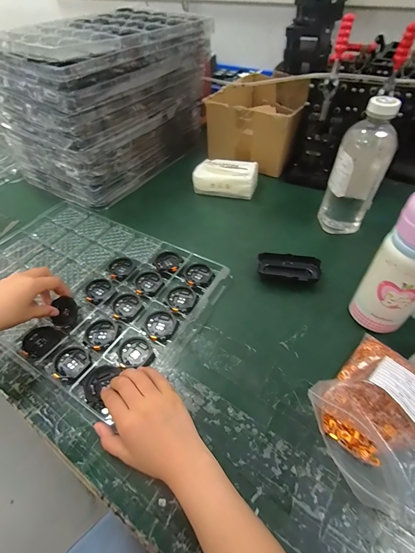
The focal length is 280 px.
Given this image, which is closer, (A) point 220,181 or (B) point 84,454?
(B) point 84,454

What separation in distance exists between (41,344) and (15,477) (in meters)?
0.89

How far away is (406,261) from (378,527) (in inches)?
11.13

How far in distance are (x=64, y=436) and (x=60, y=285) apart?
0.21 meters

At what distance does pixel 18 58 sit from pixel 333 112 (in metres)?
0.63

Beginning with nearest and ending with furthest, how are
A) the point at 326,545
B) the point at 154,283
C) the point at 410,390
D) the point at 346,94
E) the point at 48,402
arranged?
the point at 326,545, the point at 410,390, the point at 48,402, the point at 154,283, the point at 346,94

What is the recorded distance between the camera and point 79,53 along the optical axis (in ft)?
1.62

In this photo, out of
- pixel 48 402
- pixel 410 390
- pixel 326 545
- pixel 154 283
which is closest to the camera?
pixel 326 545

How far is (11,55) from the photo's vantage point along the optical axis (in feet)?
1.69

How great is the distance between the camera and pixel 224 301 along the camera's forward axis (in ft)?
1.57

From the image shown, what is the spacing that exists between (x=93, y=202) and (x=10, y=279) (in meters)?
0.32

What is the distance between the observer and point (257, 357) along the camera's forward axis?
1.359 feet

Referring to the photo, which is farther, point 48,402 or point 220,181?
point 220,181

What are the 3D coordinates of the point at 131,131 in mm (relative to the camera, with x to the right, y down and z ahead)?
(-172, -329, 639)

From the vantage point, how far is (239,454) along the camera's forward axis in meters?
0.33

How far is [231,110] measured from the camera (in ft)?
2.19

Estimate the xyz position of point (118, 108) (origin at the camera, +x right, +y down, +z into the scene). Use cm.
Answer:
(-18.5, -34.7, 58.4)

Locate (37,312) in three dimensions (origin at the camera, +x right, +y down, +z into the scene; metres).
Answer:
(-0.247, 0.053, 0.412)

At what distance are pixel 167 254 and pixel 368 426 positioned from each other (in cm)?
40.4

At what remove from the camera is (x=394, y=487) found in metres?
0.30

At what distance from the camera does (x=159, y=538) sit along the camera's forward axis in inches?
11.31

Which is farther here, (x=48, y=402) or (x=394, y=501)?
(x=48, y=402)

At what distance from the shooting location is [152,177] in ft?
2.45
